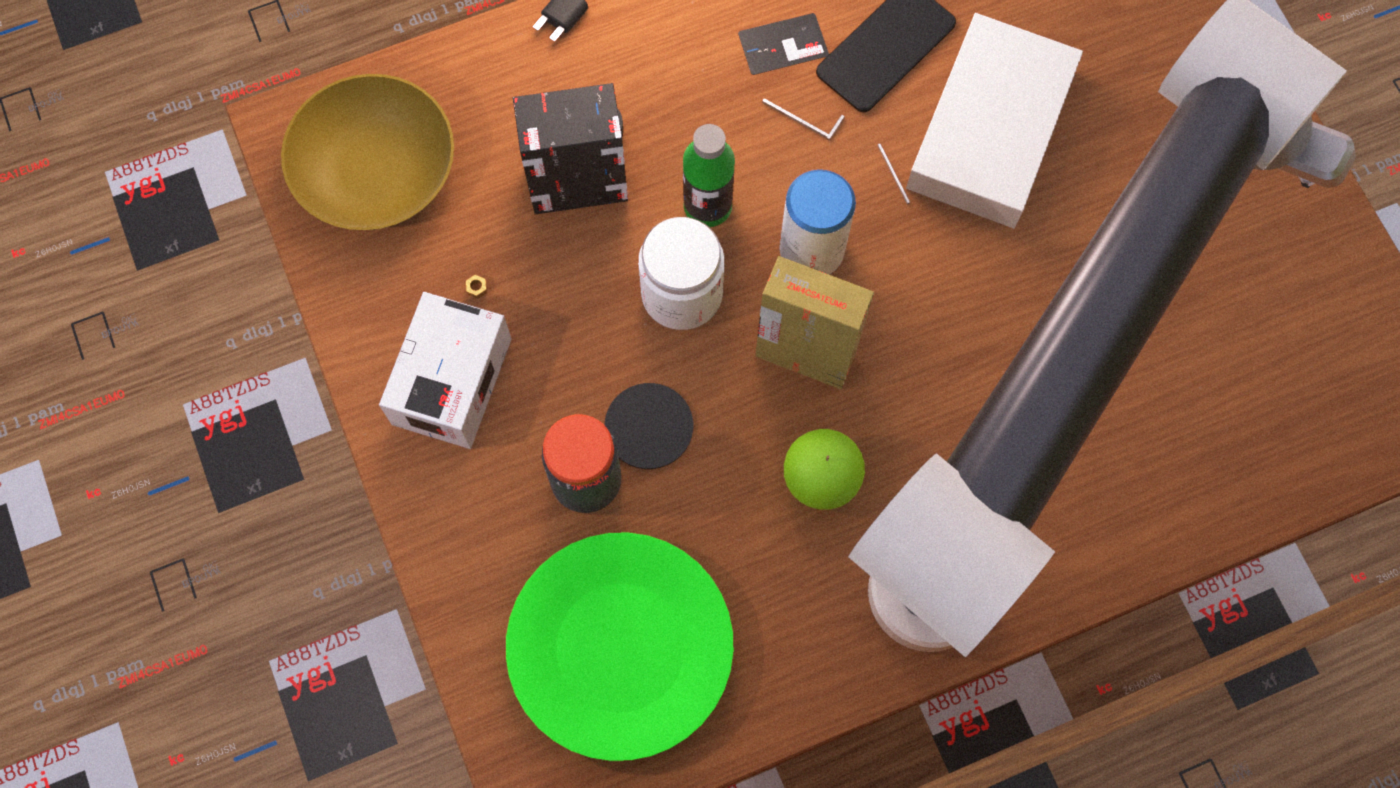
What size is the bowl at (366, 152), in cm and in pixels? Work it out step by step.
True size ≈ 17.2 cm
Edge pixels: (281, 152), (453, 152)
Apparent size = 453 - 281 = 172 px
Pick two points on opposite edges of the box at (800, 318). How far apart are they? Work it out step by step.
True size ≈ 9.3 cm
Edge pixels: (761, 304), (858, 340)
Apparent size = √((858 - 761)² + (340 - 304)²) = 103 px
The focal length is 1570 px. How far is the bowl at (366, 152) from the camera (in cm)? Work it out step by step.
Distance = focal length · true size / apparent size = 1570 · 17.2 / 172 = 157.0 cm
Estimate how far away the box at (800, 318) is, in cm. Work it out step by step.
Distance = focal length · true size / apparent size = 1570 · 9.3 / 103 = 141.8 cm
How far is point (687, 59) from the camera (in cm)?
165.6
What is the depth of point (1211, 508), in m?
1.511
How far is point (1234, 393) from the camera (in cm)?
154.7
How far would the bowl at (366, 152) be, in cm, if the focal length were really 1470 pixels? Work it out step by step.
Distance = focal length · true size / apparent size = 1470 · 17.2 / 172 = 147.0 cm
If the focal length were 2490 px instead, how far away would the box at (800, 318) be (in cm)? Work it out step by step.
Distance = focal length · true size / apparent size = 2490 · 9.3 / 103 = 224.8 cm
